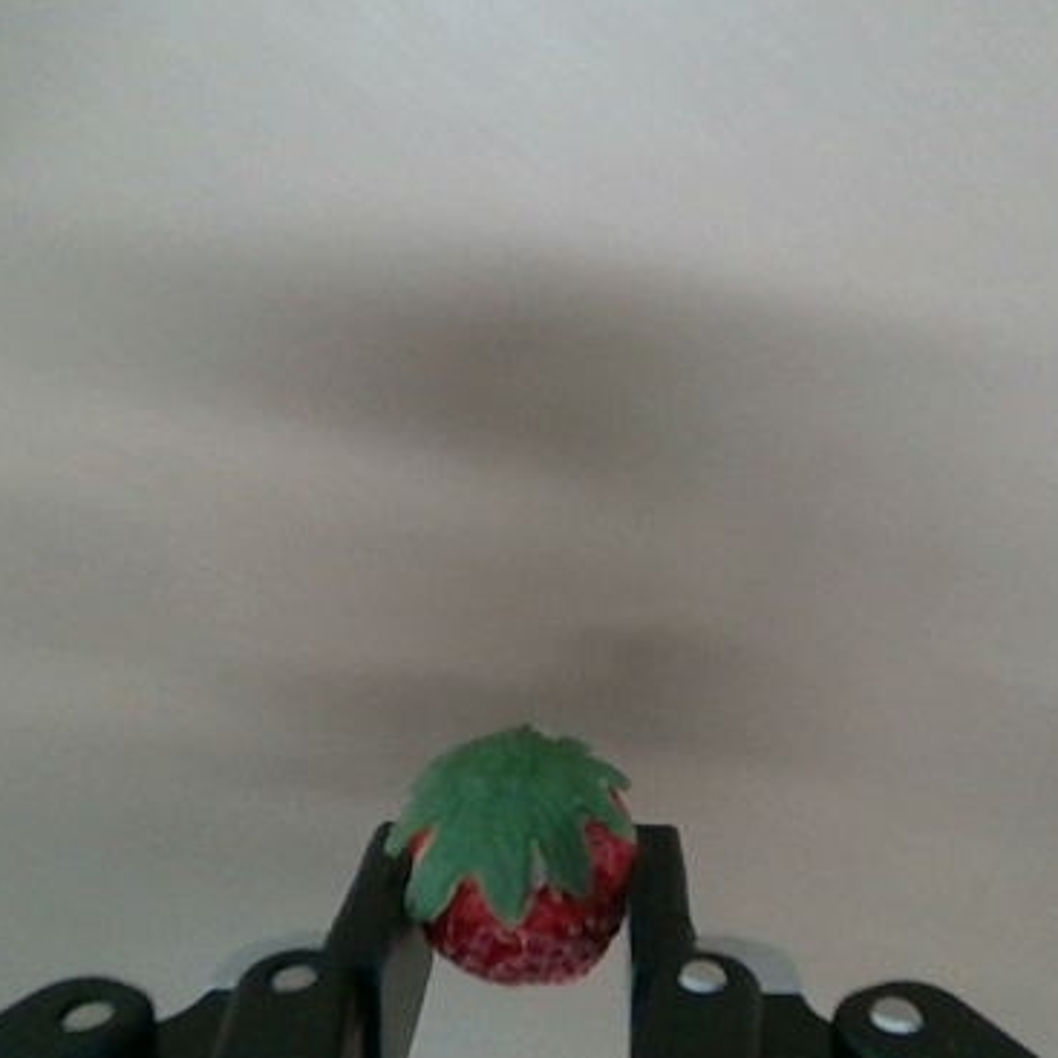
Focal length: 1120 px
the strawberry depth value: 14.2cm.
grip width for the strawberry: 3.3cm.
